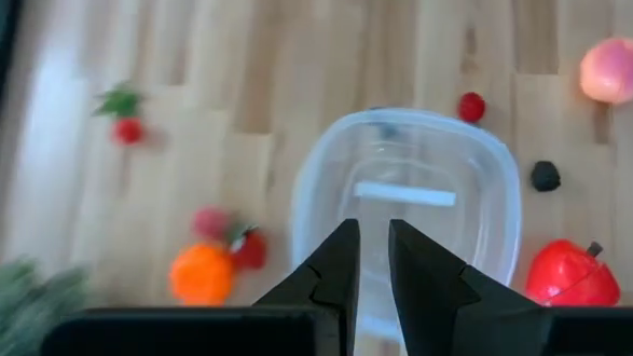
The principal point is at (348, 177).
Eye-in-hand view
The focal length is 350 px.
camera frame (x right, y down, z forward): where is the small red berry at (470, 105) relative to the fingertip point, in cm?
(10.0, -8.3, 20.3)

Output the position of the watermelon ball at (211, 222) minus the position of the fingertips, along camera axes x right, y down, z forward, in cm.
(-13.5, 2.3, 20.9)

